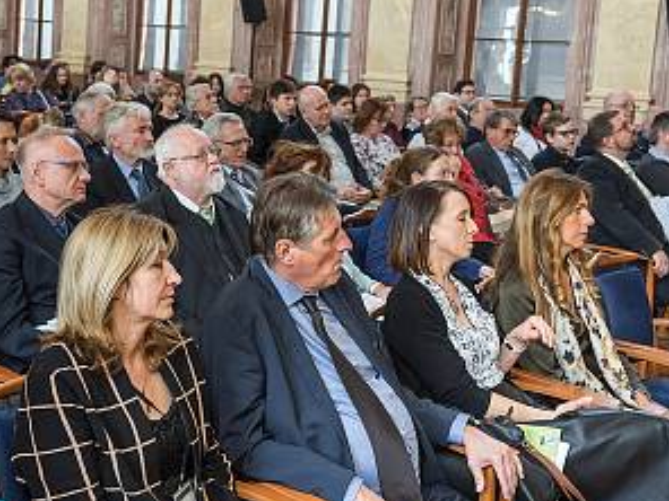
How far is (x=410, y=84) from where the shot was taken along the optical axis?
11600 mm

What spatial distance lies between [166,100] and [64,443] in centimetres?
730

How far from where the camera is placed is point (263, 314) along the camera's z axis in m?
2.72

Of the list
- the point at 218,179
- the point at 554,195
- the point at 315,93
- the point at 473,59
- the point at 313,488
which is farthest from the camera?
the point at 473,59

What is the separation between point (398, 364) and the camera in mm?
3224

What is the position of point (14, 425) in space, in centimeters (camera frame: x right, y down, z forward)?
(-66, 36, 236)

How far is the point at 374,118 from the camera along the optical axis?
28.4 ft

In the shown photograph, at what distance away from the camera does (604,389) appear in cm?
364

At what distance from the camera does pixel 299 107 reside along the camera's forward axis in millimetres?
8126

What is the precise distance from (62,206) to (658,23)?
764 centimetres

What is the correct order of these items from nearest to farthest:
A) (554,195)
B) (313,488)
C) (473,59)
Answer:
(313,488) → (554,195) → (473,59)

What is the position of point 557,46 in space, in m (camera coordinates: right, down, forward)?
(2.07, -1.93, 11.07)

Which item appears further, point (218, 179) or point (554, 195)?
point (218, 179)

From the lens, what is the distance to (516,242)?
362cm

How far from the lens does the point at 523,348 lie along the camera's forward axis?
3.47 metres

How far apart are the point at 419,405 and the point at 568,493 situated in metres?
0.43

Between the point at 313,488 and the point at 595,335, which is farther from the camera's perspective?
the point at 595,335

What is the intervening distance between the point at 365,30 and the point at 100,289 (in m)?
9.94

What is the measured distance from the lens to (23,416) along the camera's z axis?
2.28 metres

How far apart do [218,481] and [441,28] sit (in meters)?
9.44

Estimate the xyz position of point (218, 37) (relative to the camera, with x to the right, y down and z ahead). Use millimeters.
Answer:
(-1340, -2448, 13182)

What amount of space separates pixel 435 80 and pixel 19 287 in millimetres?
8531
